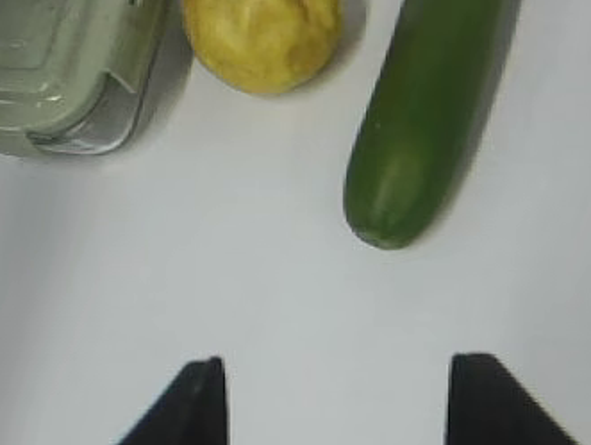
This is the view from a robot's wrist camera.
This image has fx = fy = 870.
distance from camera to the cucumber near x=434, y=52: 13.2 inches.
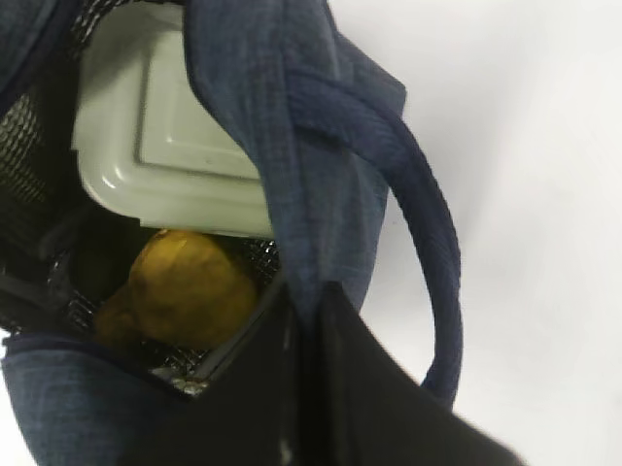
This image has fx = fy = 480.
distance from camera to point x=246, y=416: 2.6 inches.
